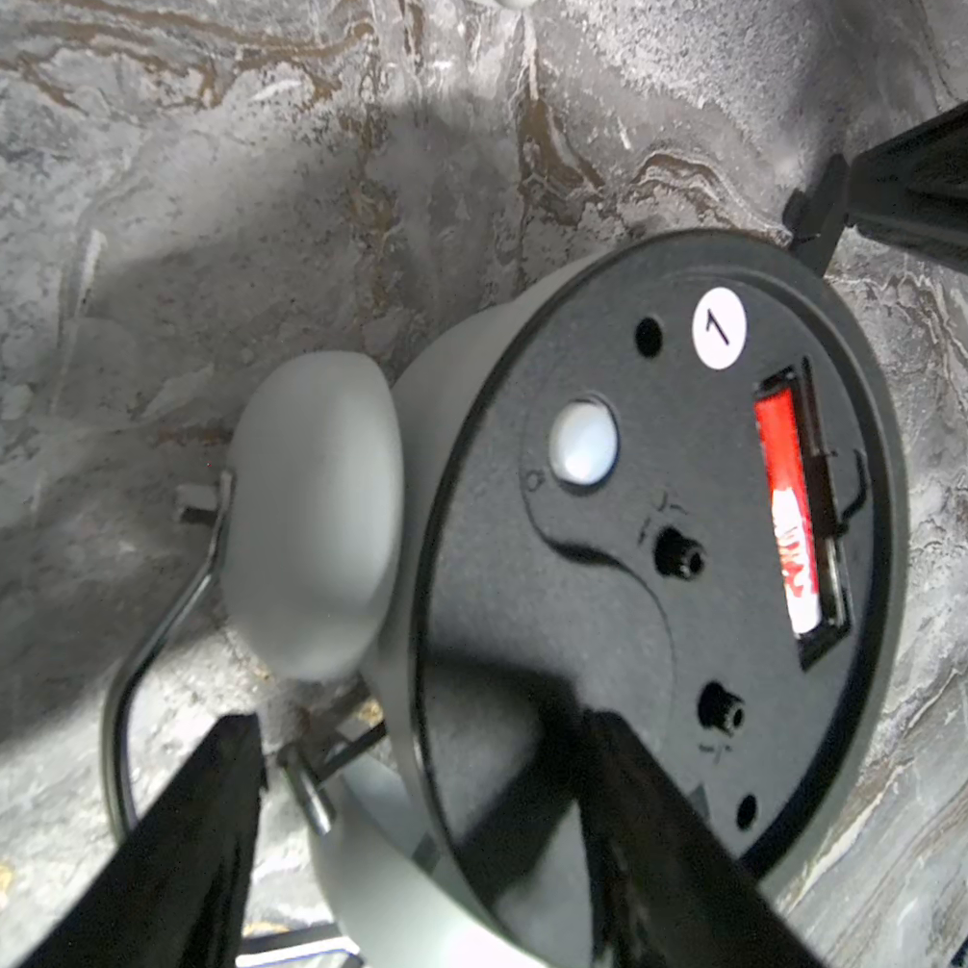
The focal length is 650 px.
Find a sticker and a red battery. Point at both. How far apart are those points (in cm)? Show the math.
Sticker: pixel (721, 328), depth ≈ 10.7 cm
Red battery: pixel (793, 516), depth ≈ 11.7 cm
Offset in the image plane ≈ 3.6 cm
Depth offset = 11.7 - 10.7 = 1.0 cm
Straight-line distance = √(offset in the image plane² + depth offset²) = √(3.6² + 1.0²) = 3.7 cm
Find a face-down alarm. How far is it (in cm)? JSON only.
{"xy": [610, 545], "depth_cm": 9.7}
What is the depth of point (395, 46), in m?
0.131
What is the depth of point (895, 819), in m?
0.231
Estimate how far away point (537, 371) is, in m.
0.090
